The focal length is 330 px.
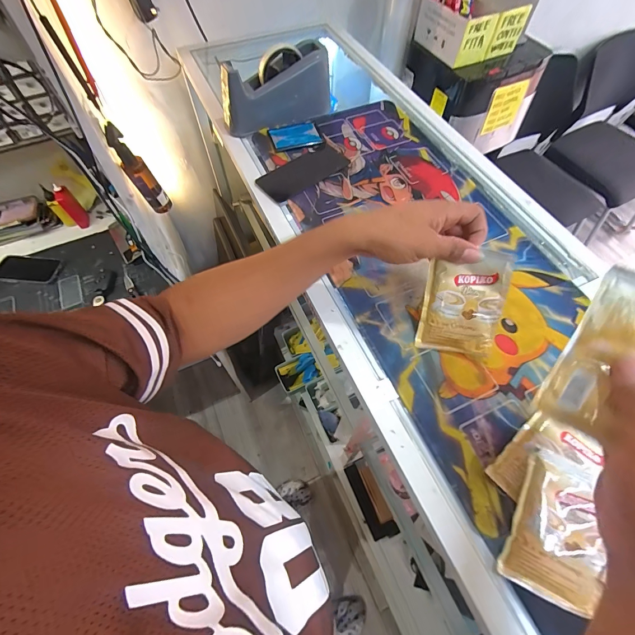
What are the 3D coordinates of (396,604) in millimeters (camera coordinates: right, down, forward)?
(253, 924, 1068)

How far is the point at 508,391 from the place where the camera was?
0.382 metres

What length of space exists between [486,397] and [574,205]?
163.7 centimetres

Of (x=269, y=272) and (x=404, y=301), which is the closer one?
(x=269, y=272)

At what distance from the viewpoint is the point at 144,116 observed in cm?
87.2

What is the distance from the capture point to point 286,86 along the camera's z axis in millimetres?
574

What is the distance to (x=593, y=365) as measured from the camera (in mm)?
251

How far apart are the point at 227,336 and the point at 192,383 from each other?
1152mm

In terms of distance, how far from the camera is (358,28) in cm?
87.2

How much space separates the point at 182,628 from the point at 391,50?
3.684ft

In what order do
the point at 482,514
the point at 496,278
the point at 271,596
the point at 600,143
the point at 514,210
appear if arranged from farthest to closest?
the point at 600,143 → the point at 514,210 → the point at 496,278 → the point at 482,514 → the point at 271,596

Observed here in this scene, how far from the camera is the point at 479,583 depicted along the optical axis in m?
0.301

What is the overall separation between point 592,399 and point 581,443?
0.124m

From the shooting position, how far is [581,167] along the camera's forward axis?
1.537 metres

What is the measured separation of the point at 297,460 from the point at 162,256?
96.2 cm

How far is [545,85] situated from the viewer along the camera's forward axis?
4.488 feet

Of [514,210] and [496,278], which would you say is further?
[514,210]

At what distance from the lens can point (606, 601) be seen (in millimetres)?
223

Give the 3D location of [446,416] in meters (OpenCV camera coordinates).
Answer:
(0.143, 0.110, 0.369)

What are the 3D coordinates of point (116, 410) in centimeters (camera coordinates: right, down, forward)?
(-16.0, 7.4, 26.4)

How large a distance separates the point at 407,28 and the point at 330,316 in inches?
32.91

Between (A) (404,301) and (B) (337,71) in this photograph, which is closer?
(A) (404,301)

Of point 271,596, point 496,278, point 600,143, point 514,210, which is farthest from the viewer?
point 600,143
